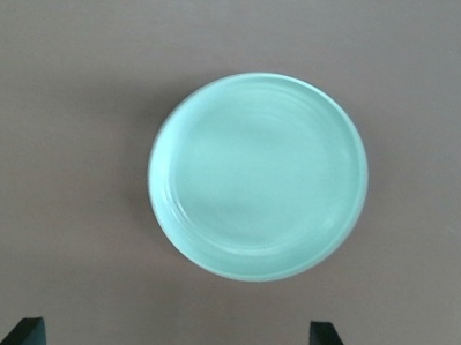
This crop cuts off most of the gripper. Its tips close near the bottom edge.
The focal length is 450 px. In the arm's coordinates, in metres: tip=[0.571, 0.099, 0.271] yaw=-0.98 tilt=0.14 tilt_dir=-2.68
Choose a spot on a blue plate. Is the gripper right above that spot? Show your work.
Blue plate: pixel (258, 163)
Where the gripper would land: (201, 159)
Error right in the image ≈ 0.054 m
Error up in the image ≈ -0.005 m
Image right, in the arm's axes = (cos(yaw), sin(yaw)) = (cos(-0.98), sin(-0.98)) = (0.557, -0.830)
Image up, in the arm's axes = (-sin(yaw), cos(yaw)) = (0.830, 0.557)
Move = error right * image right + error up * image up = 0.054 * (0.557, -0.830) + (-0.005) * (0.830, 0.557) = (0.026, -0.048) m
New position = tip + move = (0.571, 0.099) + (0.026, -0.048) = (0.597, 0.051) m
Distance to move = sqrt(0.026^2 + (-0.048)^2) = 0.055 m
Lined up (within 0.02 m)? 0.055 >= 0.02, so no
